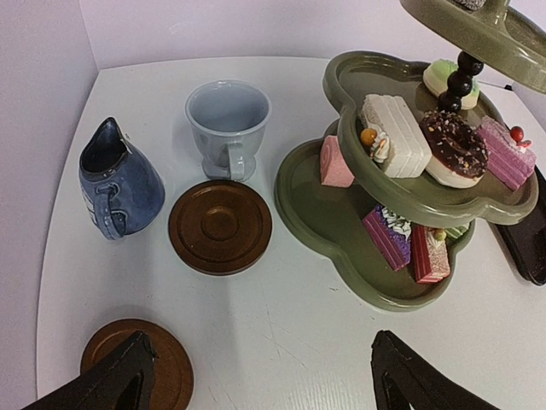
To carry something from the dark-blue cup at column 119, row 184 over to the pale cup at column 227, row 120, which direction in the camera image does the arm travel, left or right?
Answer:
right
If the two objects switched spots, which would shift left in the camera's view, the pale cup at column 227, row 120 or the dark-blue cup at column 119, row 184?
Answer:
the pale cup
